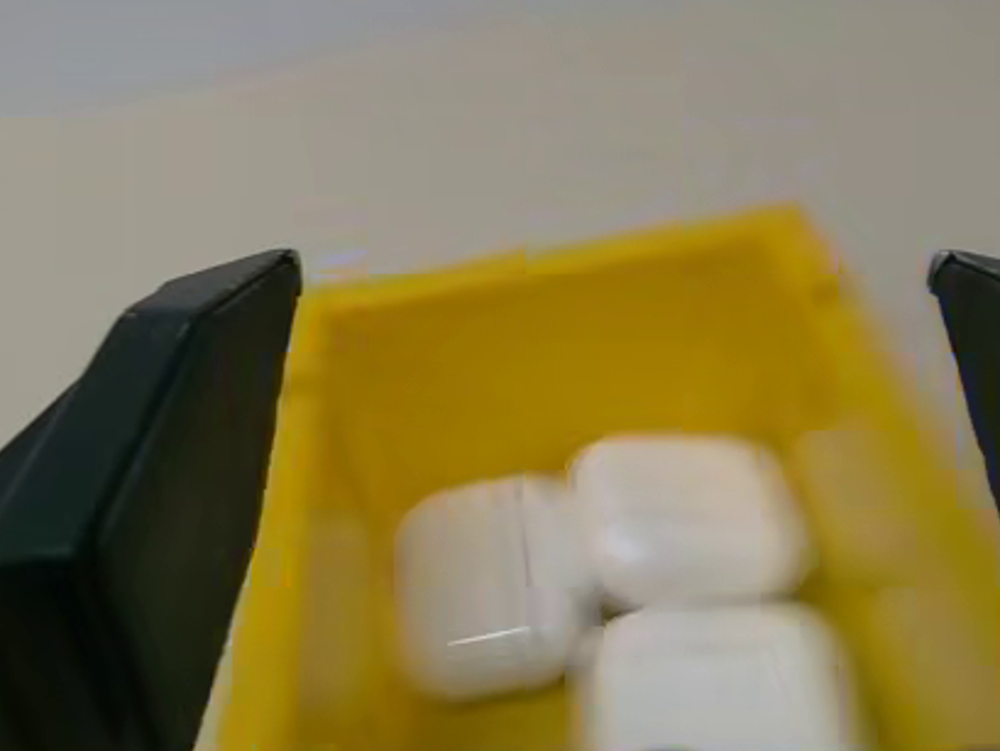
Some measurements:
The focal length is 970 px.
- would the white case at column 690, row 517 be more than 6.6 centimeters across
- nope
